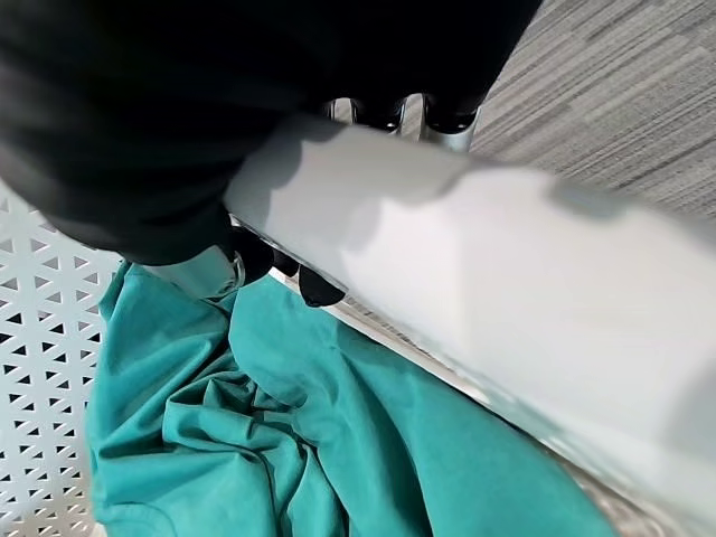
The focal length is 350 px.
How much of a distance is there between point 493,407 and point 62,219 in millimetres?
114

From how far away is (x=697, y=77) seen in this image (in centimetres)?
63.0

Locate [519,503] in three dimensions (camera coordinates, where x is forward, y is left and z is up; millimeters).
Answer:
(98, -49, -60)

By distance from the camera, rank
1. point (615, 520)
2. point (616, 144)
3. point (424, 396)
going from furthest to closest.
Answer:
1. point (616, 144)
2. point (424, 396)
3. point (615, 520)

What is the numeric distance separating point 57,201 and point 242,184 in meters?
0.03

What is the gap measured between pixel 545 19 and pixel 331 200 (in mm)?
1188

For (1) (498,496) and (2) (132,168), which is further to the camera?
(1) (498,496)

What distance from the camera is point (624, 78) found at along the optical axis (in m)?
0.72

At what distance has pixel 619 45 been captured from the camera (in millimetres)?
750

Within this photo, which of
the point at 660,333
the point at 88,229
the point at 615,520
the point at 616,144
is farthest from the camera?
the point at 616,144

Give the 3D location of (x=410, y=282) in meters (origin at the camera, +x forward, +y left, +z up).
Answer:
(0.059, -0.012, 0.000)

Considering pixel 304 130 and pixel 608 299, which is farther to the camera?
pixel 304 130

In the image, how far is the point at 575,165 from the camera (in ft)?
2.36

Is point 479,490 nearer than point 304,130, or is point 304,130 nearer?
point 304,130

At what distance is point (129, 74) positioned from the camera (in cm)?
4.6

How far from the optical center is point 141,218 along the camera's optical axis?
6.4 centimetres

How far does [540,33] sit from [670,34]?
0.958ft

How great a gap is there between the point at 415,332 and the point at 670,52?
3.245 feet

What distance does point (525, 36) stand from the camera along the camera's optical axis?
92.5 cm

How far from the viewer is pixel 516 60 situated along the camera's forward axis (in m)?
0.91

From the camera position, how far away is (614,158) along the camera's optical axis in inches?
26.63

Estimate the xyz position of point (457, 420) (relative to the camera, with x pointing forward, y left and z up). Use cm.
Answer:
(11.1, -3.6, -4.2)

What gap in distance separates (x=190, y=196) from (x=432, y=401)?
9.4 cm
